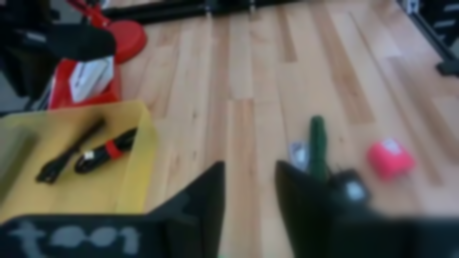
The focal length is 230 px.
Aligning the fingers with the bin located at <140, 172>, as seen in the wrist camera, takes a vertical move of 4.2 inches down.
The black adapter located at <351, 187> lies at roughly 10.4 inches from the camera.
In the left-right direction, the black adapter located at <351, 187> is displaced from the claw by 5.0 inches right.
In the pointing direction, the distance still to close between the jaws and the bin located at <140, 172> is 7.1 inches.
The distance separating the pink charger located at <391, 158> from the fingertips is 9.6 inches.
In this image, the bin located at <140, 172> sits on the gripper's left.
